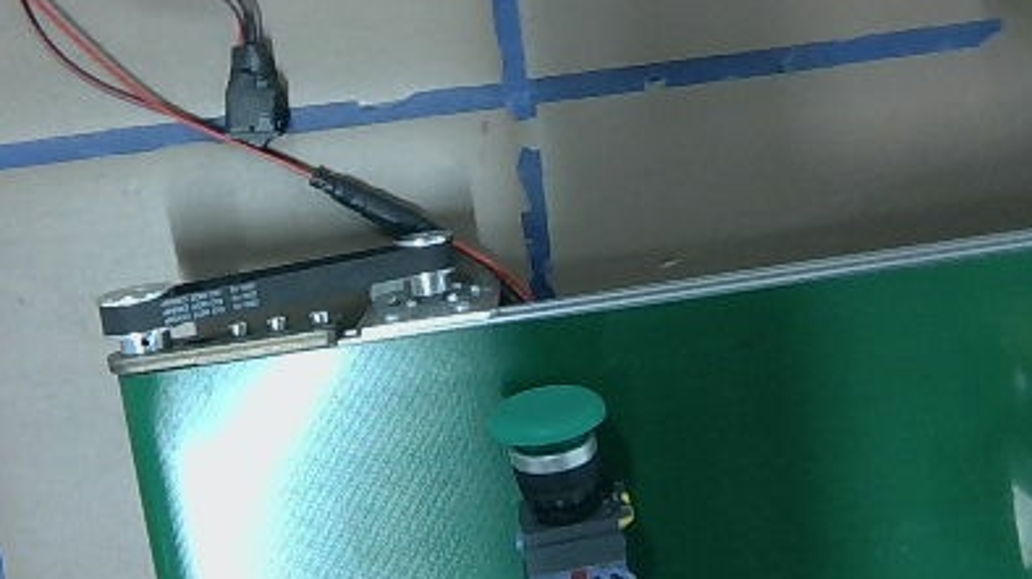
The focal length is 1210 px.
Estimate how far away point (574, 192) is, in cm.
47.8
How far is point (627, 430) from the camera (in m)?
0.41
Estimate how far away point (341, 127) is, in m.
0.48
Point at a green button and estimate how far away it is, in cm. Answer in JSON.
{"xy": [551, 415], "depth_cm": 39.9}
